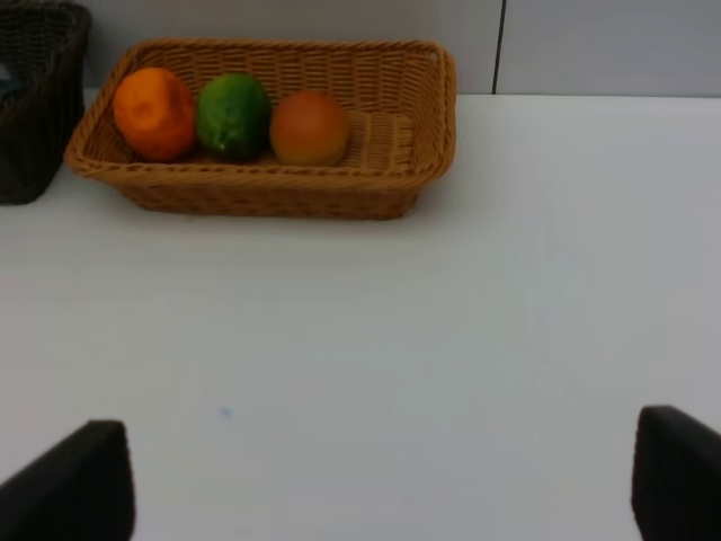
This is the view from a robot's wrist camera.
Does the tan basket at column 283, row 197 appear closer to the camera than the spot at pixel column 101, row 62 in this picture? Answer yes or no.
Yes

What's the as-the-crow-flies distance from the tan basket at column 283, row 197 to the spot at pixel column 430, row 438? (in centimeters)
21.4

What's the z-distance of the spot at pixel column 52, row 397 from the camera? (in centimeters)
44.9

